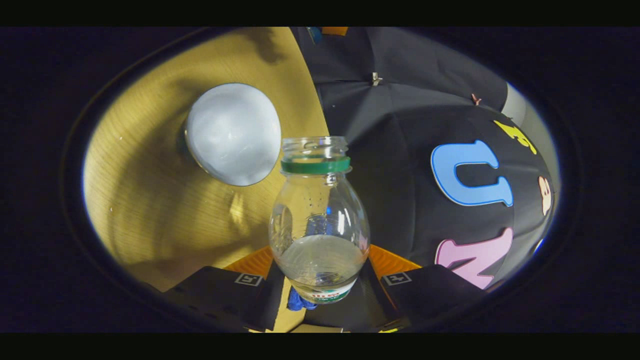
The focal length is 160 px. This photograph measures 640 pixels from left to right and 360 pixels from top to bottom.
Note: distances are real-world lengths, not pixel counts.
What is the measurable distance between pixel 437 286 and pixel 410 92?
900 millimetres

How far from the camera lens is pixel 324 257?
9.2 centimetres

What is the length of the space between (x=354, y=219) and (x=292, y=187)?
4.1 centimetres

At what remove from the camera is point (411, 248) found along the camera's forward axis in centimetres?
42.7

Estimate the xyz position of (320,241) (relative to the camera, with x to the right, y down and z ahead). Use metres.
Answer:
(0.003, 0.029, 0.089)

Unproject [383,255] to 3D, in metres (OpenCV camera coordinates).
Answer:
(0.052, 0.052, 0.111)

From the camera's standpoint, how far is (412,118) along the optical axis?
0.592 meters

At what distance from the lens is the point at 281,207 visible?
0.094m

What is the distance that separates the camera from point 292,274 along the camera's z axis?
9.7cm

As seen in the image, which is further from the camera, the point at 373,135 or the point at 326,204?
the point at 373,135

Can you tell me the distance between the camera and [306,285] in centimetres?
9.8

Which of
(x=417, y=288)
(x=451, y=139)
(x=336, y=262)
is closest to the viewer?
(x=417, y=288)

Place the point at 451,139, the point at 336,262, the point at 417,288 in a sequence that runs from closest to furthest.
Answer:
the point at 417,288 → the point at 336,262 → the point at 451,139

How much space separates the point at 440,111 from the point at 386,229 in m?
0.682

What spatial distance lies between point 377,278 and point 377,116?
820 millimetres

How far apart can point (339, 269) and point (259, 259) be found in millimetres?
59

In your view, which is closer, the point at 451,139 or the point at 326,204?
the point at 326,204

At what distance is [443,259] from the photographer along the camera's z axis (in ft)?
1.128

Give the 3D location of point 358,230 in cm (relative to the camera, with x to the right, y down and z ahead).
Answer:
(2.5, 2.4, 9.5)

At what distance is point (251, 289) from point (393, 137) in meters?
0.785

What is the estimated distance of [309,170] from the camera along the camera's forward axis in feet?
0.268

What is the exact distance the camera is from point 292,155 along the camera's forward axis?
0.277ft

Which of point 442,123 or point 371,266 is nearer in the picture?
point 371,266
